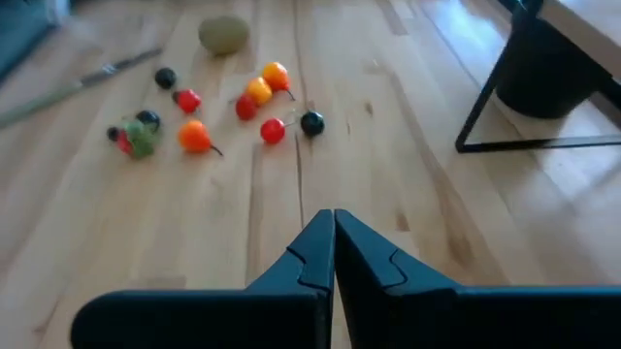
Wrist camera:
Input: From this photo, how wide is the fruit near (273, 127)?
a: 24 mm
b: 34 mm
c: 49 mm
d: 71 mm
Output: a: 24 mm
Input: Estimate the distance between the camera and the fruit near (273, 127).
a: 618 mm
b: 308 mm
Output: b: 308 mm
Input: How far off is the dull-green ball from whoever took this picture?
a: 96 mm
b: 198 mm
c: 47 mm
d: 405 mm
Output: d: 405 mm
